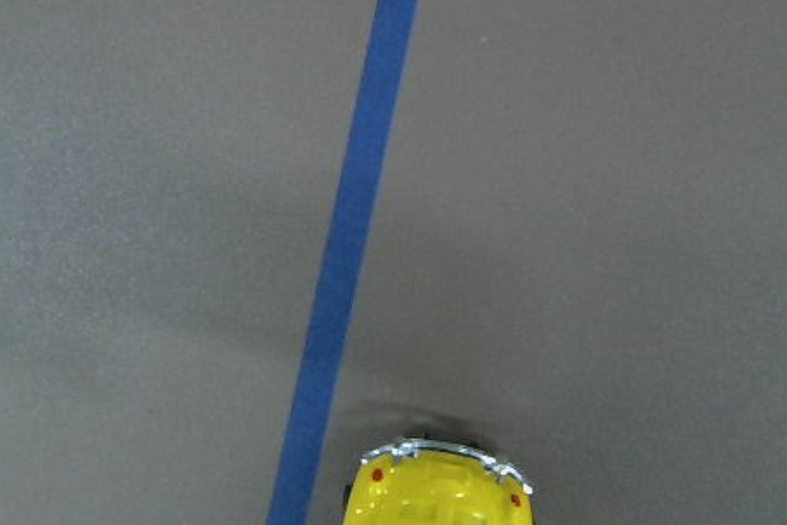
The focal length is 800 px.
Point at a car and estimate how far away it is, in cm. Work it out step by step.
Location: (439, 515)
Edge pixels: (345, 512), (531, 512)
Size in pixels = 531 - 345 = 186 px
Actual size: about 4.4 cm
Distance from the camera = focal length * actual size / size in pixels = 800 * 4.4 / 186 = 18.9 cm
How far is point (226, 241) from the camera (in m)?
0.211
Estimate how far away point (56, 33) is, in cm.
21.4
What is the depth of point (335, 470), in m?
0.210
